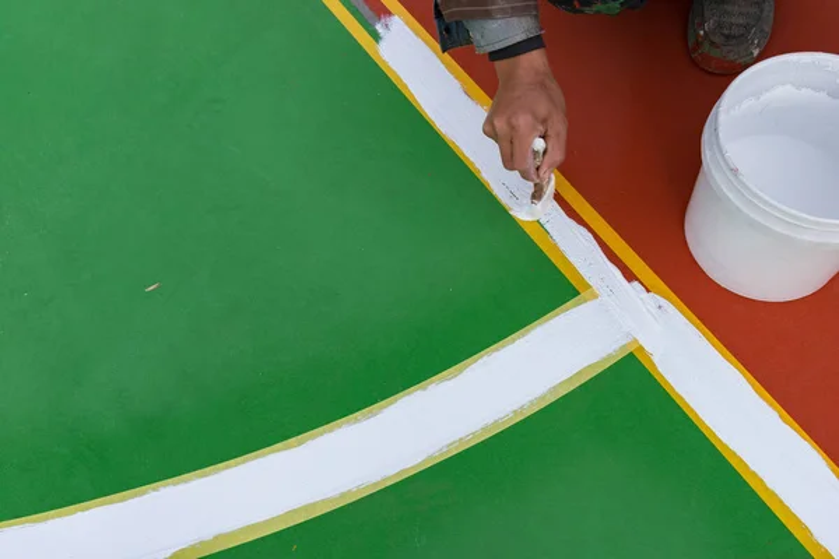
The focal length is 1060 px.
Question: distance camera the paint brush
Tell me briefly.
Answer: 1.39 m.

